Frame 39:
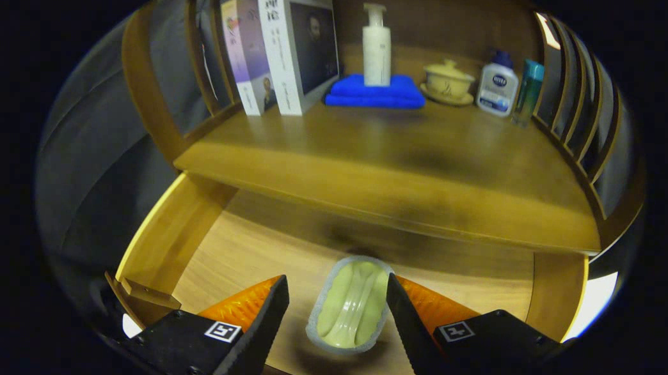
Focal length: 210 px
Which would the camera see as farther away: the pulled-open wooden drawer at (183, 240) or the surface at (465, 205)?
the pulled-open wooden drawer at (183, 240)
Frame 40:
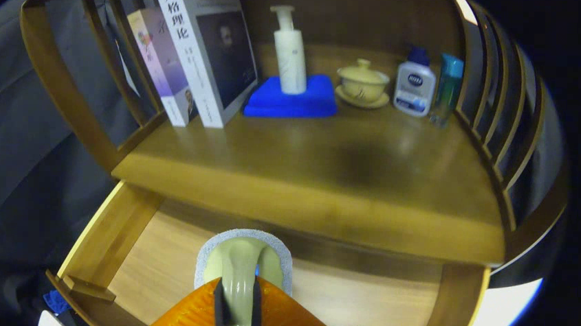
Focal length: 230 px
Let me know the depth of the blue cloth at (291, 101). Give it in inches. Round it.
13 inches
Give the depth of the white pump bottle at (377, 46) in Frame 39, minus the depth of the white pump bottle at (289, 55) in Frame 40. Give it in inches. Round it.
-3 inches
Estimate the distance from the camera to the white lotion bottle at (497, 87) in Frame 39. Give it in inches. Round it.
8 inches
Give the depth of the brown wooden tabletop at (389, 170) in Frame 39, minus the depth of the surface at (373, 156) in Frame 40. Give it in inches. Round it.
-4 inches
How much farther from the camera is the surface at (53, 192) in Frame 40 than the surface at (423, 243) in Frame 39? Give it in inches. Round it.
8 inches
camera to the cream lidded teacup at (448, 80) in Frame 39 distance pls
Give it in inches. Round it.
9 inches
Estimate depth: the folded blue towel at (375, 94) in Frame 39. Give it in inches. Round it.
10 inches
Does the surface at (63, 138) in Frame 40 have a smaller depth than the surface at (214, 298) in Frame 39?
no
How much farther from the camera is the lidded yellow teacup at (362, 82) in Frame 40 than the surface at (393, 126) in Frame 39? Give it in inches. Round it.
3 inches
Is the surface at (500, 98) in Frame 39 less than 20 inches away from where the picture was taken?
yes
